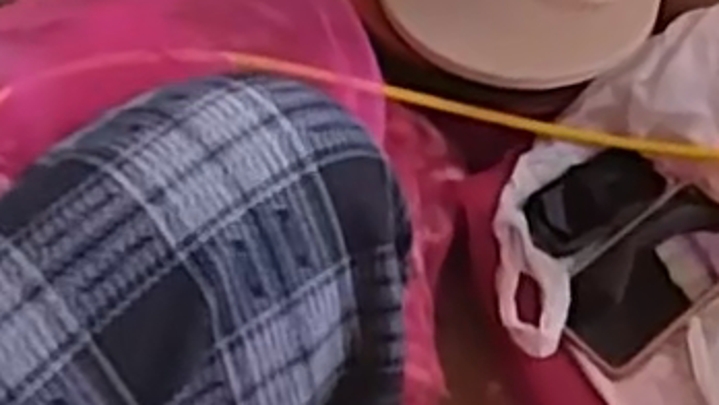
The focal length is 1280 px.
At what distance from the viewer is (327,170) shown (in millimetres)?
468

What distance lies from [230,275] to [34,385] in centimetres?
7.3

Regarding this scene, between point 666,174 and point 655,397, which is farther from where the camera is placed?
point 666,174

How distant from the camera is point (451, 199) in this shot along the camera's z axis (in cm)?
91.9

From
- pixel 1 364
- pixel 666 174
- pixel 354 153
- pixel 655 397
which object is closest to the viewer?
pixel 1 364

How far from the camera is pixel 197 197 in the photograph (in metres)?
0.449

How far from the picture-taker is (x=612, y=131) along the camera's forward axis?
3.103 ft

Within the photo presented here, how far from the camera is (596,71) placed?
90.7 cm

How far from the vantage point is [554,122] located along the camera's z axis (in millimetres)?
949

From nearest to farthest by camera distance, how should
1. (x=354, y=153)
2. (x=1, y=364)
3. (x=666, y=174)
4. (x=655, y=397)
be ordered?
(x=1, y=364)
(x=354, y=153)
(x=655, y=397)
(x=666, y=174)

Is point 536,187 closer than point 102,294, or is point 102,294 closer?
point 102,294

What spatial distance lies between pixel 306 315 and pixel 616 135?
53.7 cm

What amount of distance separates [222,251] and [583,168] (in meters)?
0.542

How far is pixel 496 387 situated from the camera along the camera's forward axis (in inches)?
35.76

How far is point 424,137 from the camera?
0.935 meters

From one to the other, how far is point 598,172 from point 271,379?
21.05 inches

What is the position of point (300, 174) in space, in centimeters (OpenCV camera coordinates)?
(-2.1, -1.0, 46.2)

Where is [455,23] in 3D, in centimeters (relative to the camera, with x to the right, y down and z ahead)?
(7.0, -13.1, 93.6)

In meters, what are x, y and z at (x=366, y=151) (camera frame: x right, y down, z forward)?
(0.003, -0.019, 0.486)

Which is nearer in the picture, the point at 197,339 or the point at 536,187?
the point at 197,339

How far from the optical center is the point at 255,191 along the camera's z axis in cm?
45.3

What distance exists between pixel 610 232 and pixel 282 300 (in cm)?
52.9

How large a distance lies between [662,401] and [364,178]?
45.2 cm
